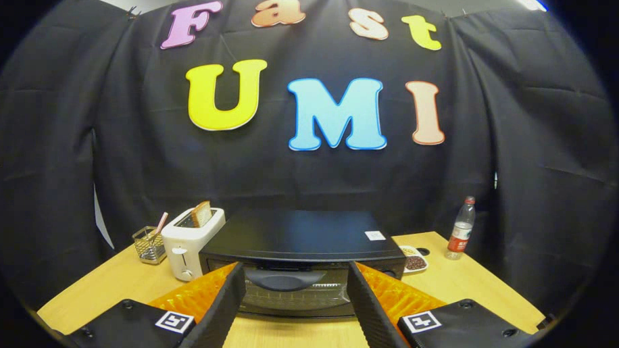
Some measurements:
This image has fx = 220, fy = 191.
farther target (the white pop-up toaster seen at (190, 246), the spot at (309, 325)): the white pop-up toaster seen at (190, 246)
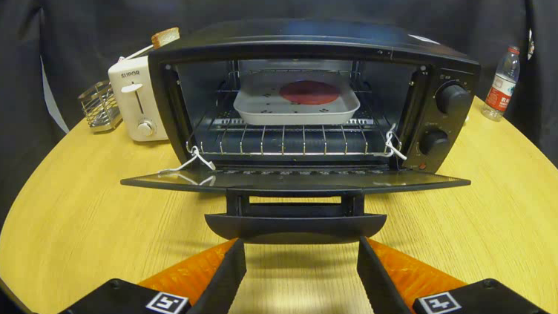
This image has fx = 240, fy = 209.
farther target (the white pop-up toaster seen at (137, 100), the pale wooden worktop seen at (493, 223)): the white pop-up toaster
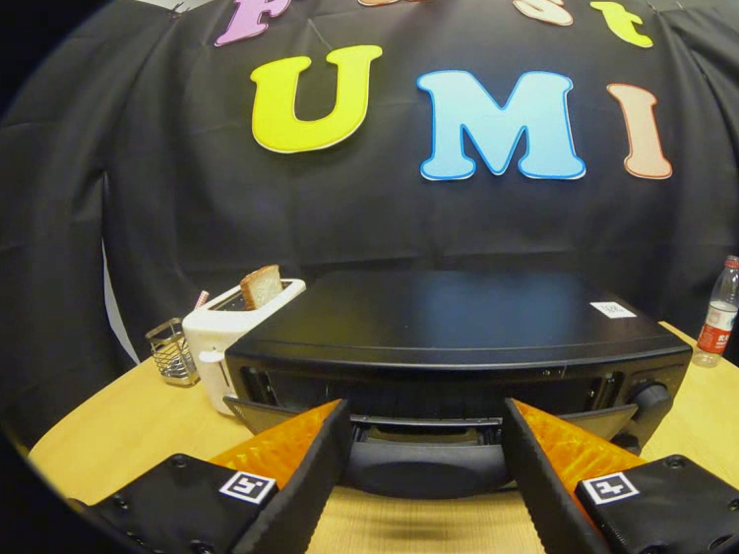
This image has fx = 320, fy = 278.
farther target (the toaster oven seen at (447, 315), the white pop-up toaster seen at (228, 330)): the white pop-up toaster
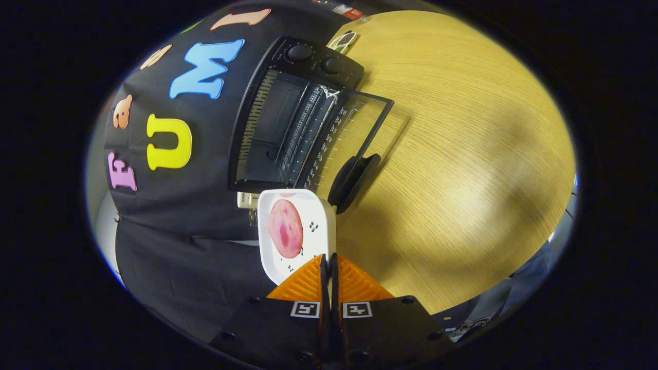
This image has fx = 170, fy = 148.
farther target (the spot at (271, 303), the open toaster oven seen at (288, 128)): the open toaster oven seen at (288, 128)
